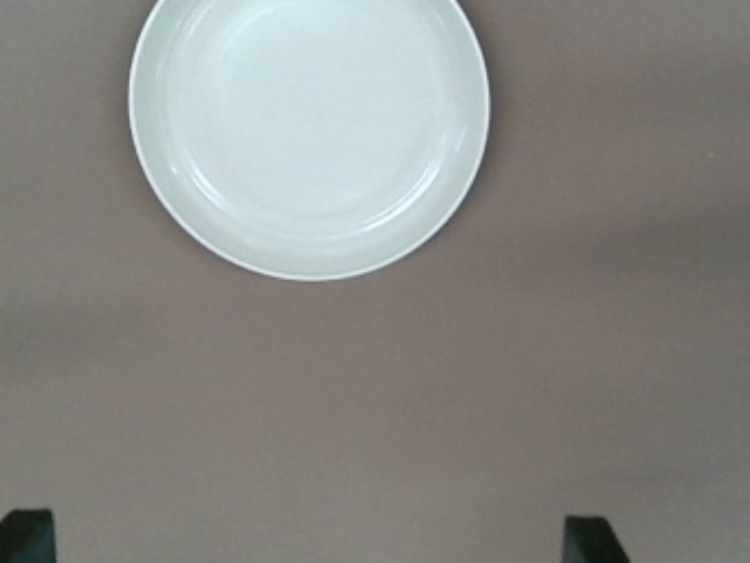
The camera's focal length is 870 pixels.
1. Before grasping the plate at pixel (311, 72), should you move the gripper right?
No
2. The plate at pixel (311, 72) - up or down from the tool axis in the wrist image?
Up, in the image.
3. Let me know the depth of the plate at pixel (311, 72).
The camera is 48.6 cm from the plate at pixel (311, 72).
